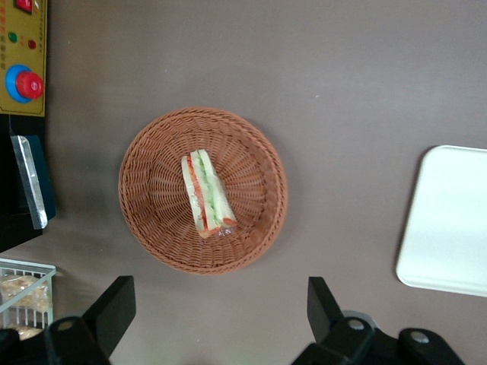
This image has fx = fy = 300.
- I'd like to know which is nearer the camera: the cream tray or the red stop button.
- The red stop button.
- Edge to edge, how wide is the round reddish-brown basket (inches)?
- Approx. 11.4 in.
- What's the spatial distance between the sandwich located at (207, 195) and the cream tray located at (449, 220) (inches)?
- Approx. 17.0 in.
